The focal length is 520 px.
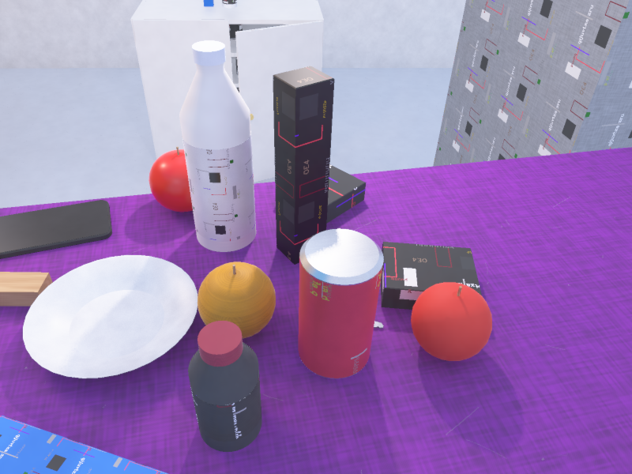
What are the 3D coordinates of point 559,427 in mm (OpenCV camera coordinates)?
(201, 157, 428)

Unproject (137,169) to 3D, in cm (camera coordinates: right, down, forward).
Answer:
(-83.6, -31.7, 244.1)

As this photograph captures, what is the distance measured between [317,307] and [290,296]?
0.437 ft

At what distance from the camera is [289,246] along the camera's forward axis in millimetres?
567

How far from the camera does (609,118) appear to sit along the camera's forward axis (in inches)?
52.17

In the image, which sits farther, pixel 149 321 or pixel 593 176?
pixel 593 176

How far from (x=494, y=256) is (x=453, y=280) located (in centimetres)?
10.4

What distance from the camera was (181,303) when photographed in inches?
19.89

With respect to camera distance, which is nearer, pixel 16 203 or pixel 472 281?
pixel 472 281

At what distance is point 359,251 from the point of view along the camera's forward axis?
40.7cm

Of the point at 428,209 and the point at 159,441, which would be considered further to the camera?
the point at 428,209

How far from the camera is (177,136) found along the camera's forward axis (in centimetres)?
234.7

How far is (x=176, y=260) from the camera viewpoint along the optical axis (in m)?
0.57

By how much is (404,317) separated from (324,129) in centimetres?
20.1

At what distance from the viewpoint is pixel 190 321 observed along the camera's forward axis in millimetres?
478

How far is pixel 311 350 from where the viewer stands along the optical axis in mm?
442

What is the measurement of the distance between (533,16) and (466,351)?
1322mm
